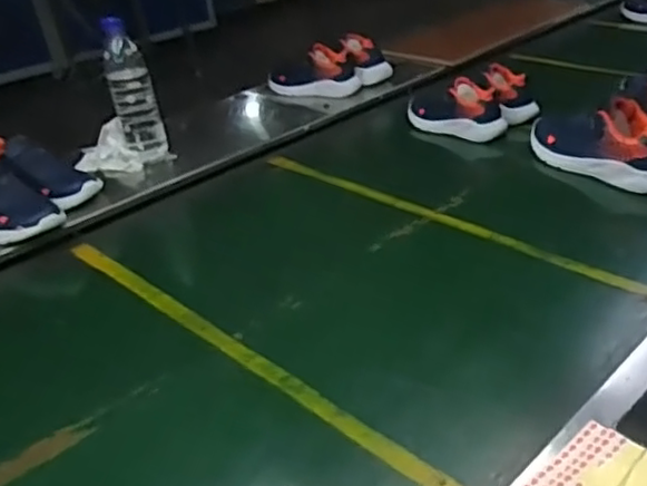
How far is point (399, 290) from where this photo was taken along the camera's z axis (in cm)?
85.5

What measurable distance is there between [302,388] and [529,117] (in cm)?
70.2

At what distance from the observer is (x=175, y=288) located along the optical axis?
4.556ft

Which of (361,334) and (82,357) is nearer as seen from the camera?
(361,334)

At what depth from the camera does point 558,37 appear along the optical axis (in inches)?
67.17

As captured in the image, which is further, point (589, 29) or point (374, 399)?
point (589, 29)

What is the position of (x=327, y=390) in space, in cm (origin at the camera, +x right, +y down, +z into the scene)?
(0.7, 14.7, 72.5)

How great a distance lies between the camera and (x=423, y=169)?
1.265 metres

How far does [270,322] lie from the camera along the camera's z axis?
32.72 inches

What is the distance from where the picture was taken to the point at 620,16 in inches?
66.56

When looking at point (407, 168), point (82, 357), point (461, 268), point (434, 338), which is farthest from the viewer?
point (407, 168)

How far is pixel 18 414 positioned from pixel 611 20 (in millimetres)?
1519

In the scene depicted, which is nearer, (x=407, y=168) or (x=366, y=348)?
(x=366, y=348)

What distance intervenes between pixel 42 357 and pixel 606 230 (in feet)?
2.680

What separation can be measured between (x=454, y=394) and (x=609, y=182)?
496 millimetres

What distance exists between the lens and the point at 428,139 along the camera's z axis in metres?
1.261

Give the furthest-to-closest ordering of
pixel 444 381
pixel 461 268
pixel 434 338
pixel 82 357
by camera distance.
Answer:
pixel 82 357 → pixel 461 268 → pixel 434 338 → pixel 444 381

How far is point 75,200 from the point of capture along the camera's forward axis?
1.084m

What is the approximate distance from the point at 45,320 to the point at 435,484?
0.675 meters

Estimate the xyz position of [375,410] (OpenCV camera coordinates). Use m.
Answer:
(0.052, 0.160, 0.687)

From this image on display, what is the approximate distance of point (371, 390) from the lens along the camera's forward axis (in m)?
0.710

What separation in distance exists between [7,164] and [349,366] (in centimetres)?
59.1

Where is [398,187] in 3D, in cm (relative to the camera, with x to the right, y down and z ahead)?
(13.8, -10.1, 129.7)
